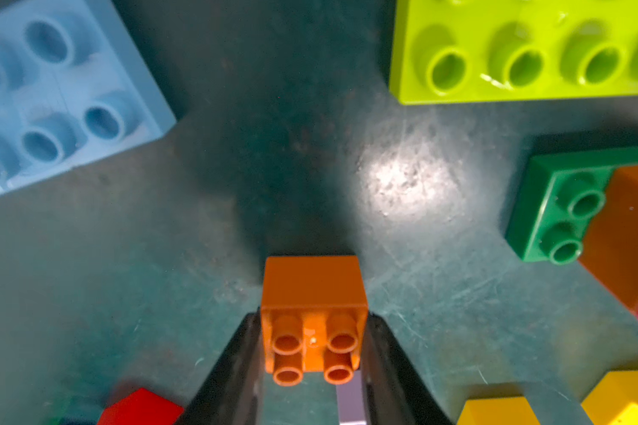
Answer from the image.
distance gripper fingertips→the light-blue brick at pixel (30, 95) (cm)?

About 9.6 cm.

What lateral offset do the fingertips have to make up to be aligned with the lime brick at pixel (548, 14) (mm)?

Something like 48 mm to the right.

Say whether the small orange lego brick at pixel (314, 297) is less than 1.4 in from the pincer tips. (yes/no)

Yes

